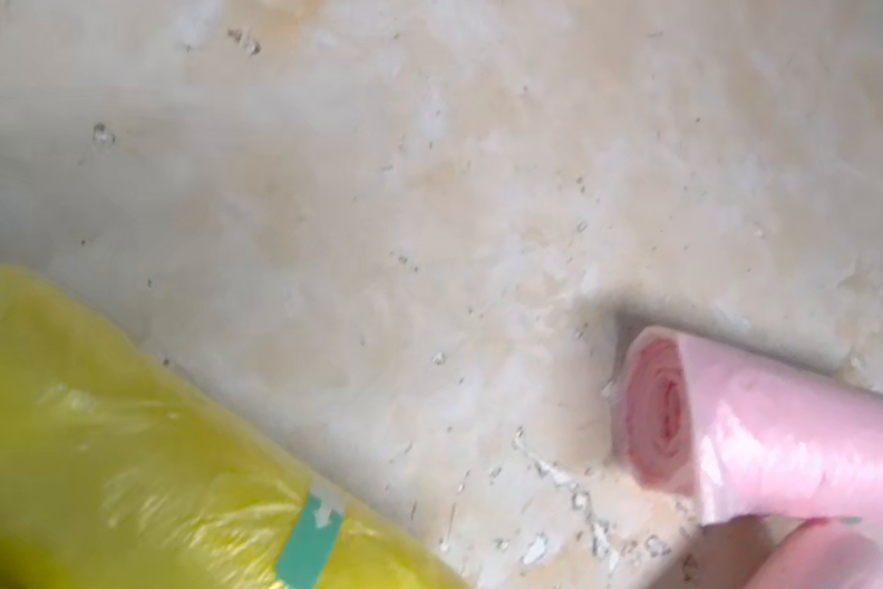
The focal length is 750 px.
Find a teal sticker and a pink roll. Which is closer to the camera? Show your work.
Teal sticker: pixel (311, 540), depth ≈ 16.9 cm
Pink roll: pixel (743, 433), depth ≈ 24.3 cm
Depths: 16.9 < 24.3
Closer to the camera: teal sticker
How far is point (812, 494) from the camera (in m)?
0.263
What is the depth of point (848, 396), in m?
0.279
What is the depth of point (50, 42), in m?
0.215
